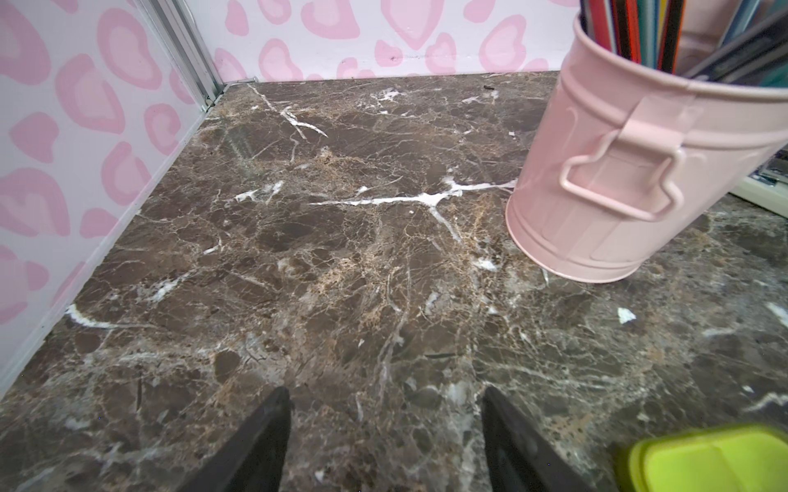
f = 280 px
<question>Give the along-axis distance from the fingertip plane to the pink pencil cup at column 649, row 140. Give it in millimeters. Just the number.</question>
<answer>47</answer>
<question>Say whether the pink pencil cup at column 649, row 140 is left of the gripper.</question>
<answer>no</answer>
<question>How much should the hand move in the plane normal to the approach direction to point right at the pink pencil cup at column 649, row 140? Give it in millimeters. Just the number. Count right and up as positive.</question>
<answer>100, 74</answer>
